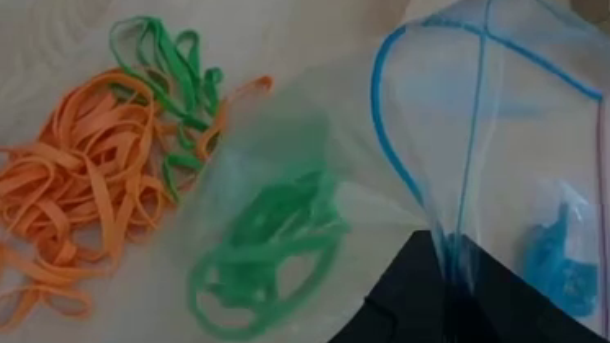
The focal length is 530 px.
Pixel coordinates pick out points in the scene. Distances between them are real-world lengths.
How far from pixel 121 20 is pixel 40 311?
0.170m

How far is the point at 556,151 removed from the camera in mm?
434

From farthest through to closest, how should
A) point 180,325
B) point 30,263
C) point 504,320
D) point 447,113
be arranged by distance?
point 447,113
point 180,325
point 30,263
point 504,320

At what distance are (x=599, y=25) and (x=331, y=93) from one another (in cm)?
26.8

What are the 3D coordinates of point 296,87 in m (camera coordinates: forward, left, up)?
(0.366, 0.004, 0.058)

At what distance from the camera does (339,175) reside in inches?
14.04

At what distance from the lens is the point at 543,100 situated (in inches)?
17.47

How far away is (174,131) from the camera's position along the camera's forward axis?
32.6cm

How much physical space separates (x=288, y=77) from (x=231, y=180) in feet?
0.276

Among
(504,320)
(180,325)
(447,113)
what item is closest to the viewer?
(504,320)

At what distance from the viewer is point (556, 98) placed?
0.450m

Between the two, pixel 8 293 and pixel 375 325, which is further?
pixel 8 293

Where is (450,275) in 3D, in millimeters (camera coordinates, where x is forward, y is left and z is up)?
(80, -23, -16)

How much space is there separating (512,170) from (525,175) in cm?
1.4

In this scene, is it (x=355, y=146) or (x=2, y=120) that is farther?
(x=355, y=146)

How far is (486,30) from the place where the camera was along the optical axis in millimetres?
440

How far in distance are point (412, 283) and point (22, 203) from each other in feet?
0.830

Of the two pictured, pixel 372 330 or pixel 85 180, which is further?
pixel 85 180

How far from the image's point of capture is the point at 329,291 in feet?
1.102

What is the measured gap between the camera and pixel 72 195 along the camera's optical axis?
0.949 ft

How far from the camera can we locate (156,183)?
303mm

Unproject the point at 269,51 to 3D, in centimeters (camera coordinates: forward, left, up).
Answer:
(36.5, 2.3, 8.2)

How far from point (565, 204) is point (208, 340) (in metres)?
0.301
